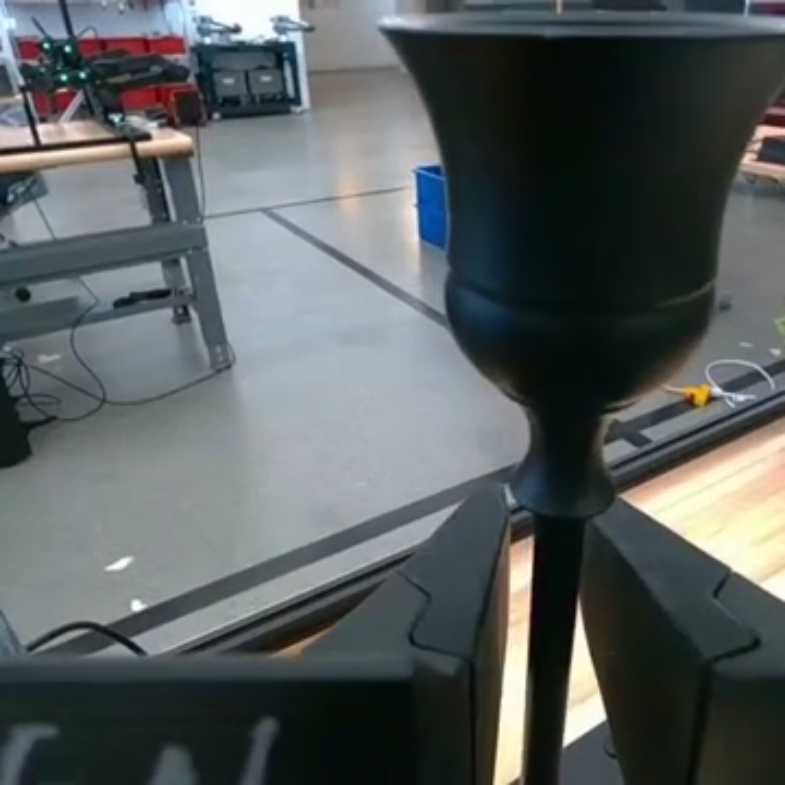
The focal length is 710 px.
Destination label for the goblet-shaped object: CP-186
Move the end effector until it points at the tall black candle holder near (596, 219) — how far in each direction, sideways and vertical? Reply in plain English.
I'd say 0.1cm to the right and 4.9cm up.

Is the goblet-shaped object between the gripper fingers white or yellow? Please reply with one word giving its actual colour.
Black

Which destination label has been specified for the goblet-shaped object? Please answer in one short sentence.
The specified destination label is CP-186.

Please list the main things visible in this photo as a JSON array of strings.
["black goblet-shaped object", "black gripper fingers", "workbench", "blue bin", "red bins", "black cables", "white cable", "grey floor"]

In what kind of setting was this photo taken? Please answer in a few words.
An indoor workshop or laboratory

